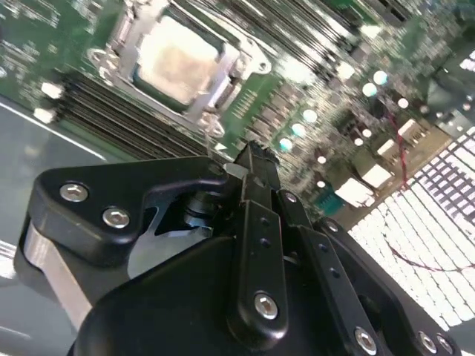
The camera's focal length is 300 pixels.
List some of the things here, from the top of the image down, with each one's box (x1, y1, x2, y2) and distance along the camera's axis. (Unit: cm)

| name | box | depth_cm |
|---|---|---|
| green circuit board | [0, 0, 471, 211] | 18.4 |
| thin red wire | [382, 112, 475, 272] | 19.3 |
| white metal grid | [350, 128, 475, 329] | 16.6 |

